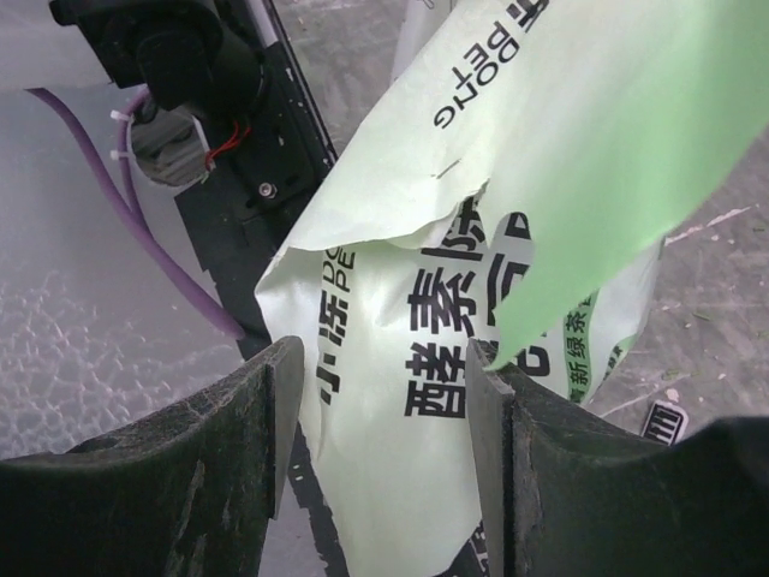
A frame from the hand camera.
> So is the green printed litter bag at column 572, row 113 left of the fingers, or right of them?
Right
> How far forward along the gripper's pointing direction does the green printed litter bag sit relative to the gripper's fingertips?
16 millimetres
